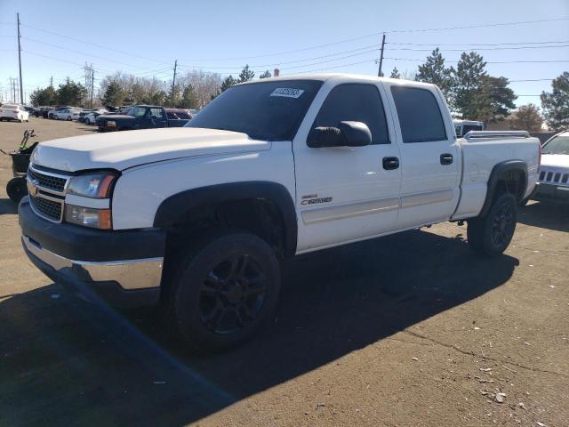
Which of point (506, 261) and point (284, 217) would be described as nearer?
point (284, 217)

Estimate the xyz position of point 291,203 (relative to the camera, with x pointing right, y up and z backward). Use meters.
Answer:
(0.05, 0.08, -3.44)

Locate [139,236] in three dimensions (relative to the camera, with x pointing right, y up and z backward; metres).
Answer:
(-0.89, -0.14, -2.77)

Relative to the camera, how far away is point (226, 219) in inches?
138

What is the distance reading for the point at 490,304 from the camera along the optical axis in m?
4.41

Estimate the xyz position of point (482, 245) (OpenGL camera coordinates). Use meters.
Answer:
(2.52, -0.40, -5.75)

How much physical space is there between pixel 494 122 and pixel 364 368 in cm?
6929

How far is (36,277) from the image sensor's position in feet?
14.6

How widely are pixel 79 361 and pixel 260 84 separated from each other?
9.45ft

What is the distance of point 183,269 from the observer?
2963mm

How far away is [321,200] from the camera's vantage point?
3.67m

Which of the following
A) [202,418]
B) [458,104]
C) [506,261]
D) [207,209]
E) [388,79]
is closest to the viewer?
[202,418]

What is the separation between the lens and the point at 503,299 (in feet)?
15.0

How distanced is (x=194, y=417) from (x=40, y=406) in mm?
896

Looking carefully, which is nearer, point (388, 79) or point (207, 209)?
point (207, 209)

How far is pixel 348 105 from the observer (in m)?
4.08

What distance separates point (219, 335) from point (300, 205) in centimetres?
115

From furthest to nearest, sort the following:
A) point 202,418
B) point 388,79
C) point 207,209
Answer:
point 388,79
point 207,209
point 202,418

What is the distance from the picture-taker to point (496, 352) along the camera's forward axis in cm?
349

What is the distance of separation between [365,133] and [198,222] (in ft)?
4.89

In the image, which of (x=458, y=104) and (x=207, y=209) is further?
(x=458, y=104)

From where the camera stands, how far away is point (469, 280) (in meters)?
5.05

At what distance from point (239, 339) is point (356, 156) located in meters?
1.80
